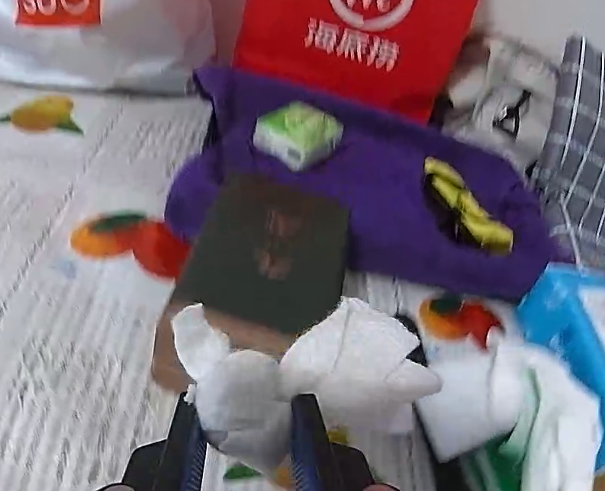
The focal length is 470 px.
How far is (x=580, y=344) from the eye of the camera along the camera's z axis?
29.1 centimetres

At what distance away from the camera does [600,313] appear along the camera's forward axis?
0.311 metres

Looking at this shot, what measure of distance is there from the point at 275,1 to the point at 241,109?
0.119 meters

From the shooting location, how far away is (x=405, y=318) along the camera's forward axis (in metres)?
0.323

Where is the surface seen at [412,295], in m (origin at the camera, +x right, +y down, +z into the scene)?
(0.082, 0.036, 0.341)

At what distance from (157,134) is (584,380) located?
395 millimetres

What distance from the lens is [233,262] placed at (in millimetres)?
222

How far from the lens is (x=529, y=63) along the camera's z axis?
47.3 cm

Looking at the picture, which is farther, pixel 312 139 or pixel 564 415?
pixel 312 139

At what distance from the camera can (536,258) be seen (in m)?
0.410

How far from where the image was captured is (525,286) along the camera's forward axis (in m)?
0.355

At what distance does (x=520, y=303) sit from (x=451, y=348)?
93 millimetres

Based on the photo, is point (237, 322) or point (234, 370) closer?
point (234, 370)

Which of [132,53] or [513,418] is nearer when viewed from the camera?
[513,418]

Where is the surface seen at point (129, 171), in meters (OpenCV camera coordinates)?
(-0.132, -0.059, 0.343)

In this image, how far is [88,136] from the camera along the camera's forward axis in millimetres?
359

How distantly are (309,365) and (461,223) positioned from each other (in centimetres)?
28.6
